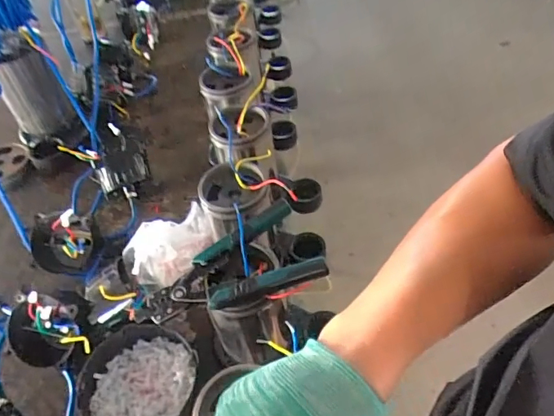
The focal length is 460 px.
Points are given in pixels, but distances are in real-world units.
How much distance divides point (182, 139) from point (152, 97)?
17.7 centimetres

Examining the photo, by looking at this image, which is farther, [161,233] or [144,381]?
[161,233]

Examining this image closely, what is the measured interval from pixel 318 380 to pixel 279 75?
899 millimetres

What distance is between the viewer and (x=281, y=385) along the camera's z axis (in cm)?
27.9

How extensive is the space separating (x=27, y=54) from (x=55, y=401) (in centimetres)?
57.2

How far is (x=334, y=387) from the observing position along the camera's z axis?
10.83 inches

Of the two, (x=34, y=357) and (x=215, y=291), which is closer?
(x=215, y=291)

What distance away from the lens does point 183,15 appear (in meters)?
1.326

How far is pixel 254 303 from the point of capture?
465 millimetres

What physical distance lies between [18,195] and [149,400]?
525mm

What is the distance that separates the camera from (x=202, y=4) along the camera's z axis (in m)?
1.288

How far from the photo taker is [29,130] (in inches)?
35.69

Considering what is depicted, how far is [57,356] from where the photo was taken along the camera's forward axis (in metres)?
0.615

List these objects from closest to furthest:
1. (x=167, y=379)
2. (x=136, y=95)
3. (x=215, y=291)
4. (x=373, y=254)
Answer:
(x=215, y=291) < (x=167, y=379) < (x=136, y=95) < (x=373, y=254)

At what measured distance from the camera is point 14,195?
34.66 inches

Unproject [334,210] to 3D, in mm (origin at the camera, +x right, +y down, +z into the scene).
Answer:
(221, 8, 1787)

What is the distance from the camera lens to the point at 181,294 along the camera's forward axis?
469 millimetres

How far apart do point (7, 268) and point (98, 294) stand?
0.775ft

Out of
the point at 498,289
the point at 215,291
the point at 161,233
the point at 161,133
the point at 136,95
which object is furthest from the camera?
the point at 136,95

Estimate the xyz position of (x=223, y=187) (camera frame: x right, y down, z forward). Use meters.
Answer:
(-0.071, -0.027, 0.609)

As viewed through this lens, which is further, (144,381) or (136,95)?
(136,95)

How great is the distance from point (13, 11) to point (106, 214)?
1.137 ft

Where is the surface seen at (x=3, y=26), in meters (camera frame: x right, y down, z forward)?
(-0.428, -0.284, 0.716)
